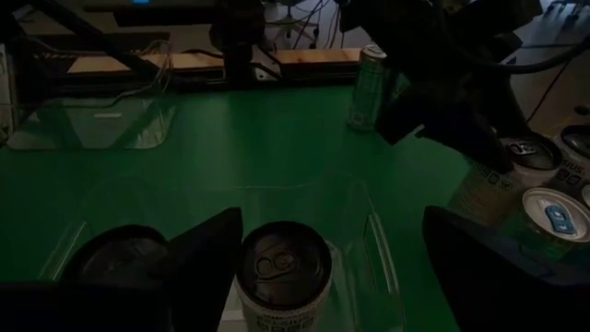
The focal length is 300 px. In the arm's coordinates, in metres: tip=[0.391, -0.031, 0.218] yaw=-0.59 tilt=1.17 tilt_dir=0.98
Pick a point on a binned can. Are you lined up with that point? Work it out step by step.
Binned can: at (486, 196)
Spot straight below the gripper: (314, 297)
Gap right in the picture: about 0.169 m
Gap up in the picture: about 0.118 m
Picture right, in the arm's axes = (cos(yaw), sin(yaw)) = (cos(-0.59), sin(-0.59)) = (0.831, -0.556)
Picture up, in the arm's axes = (-sin(yaw), cos(yaw)) = (0.556, 0.831)
Move = gap right * picture right + gap up * picture up = 0.169 * (0.831, -0.556) + 0.118 * (0.556, 0.831) = (0.206, 0.004) m
Goal = tip + move = (0.391, -0.031) + (0.206, 0.004) = (0.597, -0.027) m
Distance to move = sqrt(0.206^2 + 0.004^2) = 0.206 m
Lined up (within 0.02 m)? 0.206 >= 0.02, so no
